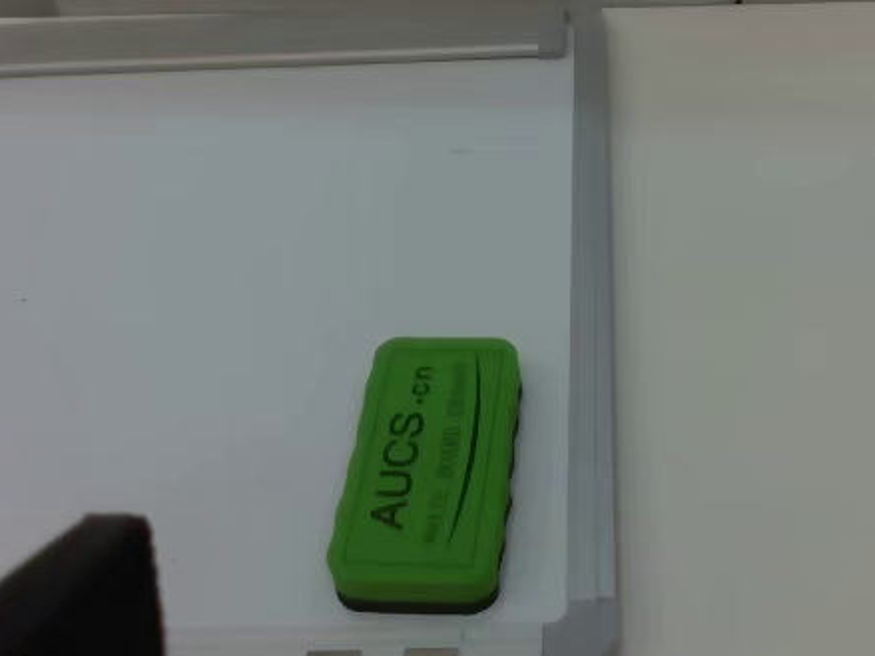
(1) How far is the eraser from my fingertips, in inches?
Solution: Close to 12.2 in.
